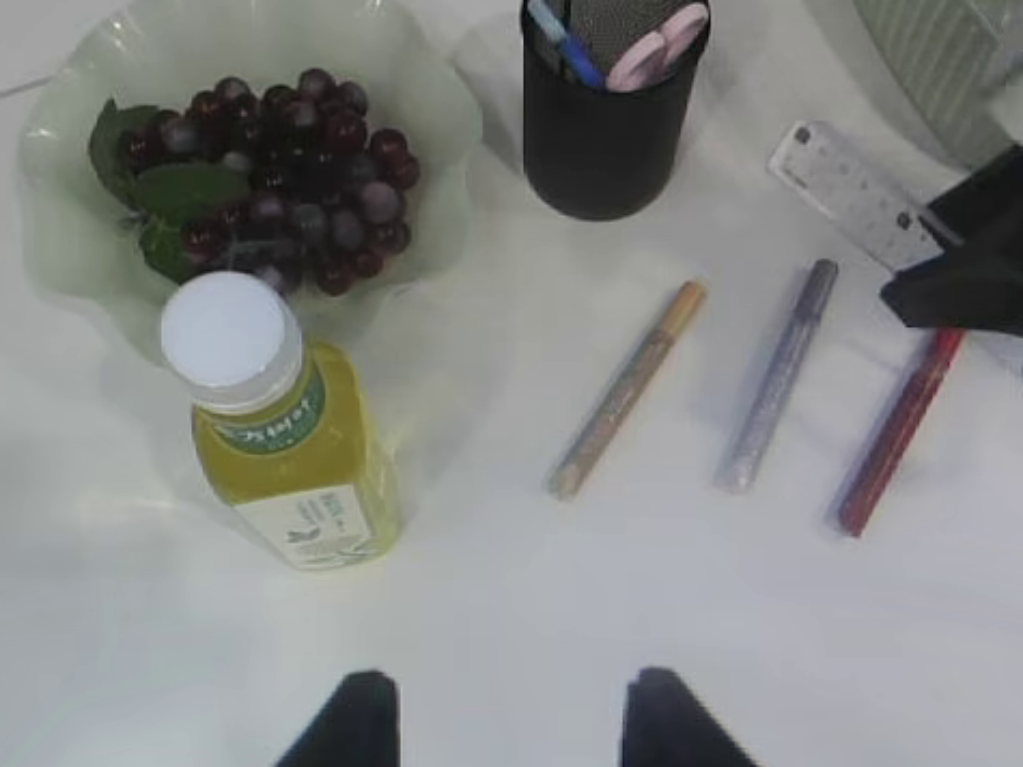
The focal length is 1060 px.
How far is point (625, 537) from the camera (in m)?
0.499
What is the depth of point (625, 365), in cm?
52.6
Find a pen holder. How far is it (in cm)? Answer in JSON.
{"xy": [597, 145], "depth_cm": 48.8}
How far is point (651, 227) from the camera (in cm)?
54.9
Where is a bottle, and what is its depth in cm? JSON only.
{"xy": [289, 455], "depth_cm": 36.2}
